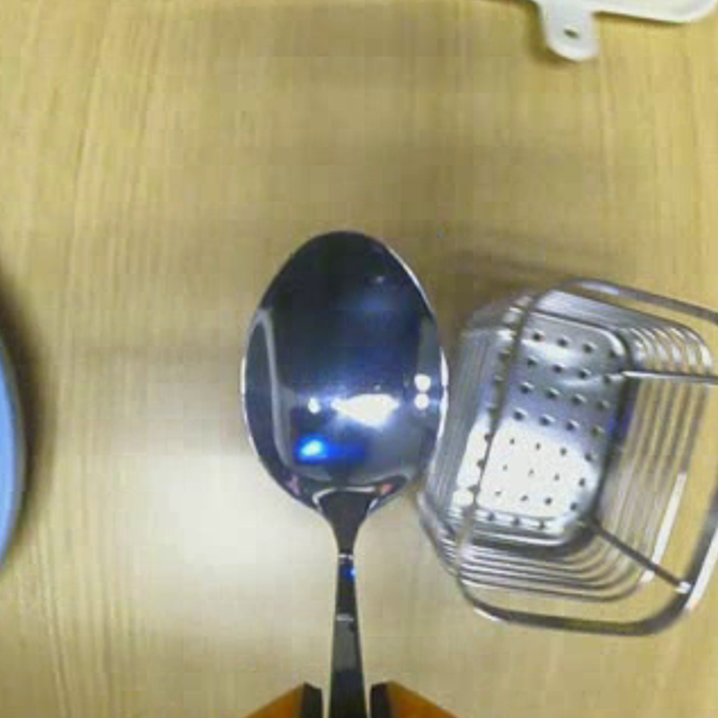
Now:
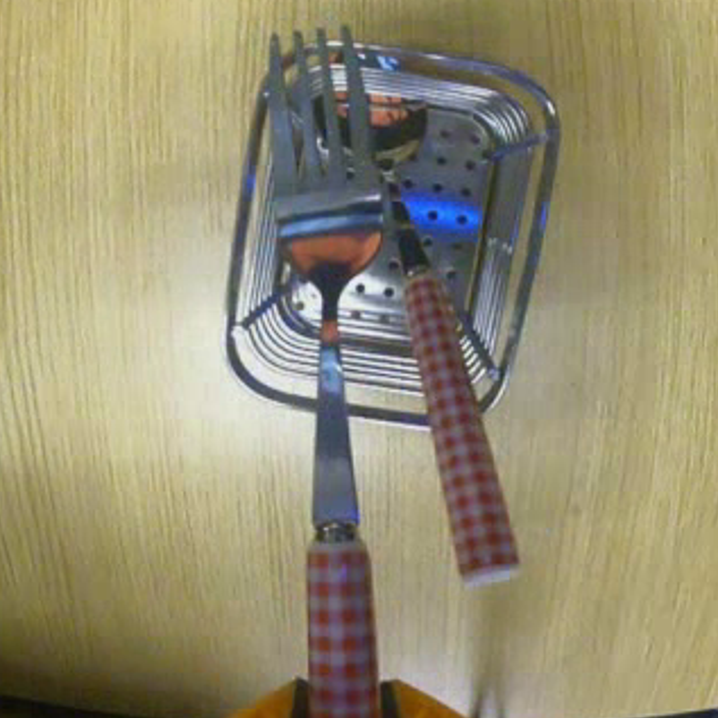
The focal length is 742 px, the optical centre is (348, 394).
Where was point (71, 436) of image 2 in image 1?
[165, 607]
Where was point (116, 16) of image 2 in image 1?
[261, 179]
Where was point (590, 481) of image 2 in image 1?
[669, 653]
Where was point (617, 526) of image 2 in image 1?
[687, 690]
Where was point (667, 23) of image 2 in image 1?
out of view
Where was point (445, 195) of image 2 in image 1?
[581, 408]
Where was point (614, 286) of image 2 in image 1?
[709, 482]
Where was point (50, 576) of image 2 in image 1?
out of view
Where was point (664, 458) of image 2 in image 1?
out of view
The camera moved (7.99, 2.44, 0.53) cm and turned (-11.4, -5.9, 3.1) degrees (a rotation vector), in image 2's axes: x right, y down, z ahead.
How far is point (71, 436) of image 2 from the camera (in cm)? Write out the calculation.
In image 1: (165, 607)
Lens distortion: too large to triangulate
Depth by eye ≈ 30.9 cm
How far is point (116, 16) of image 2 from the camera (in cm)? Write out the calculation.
In image 1: (261, 179)
Lens distortion: too large to triangulate
Depth by eye ≈ 25.2 cm
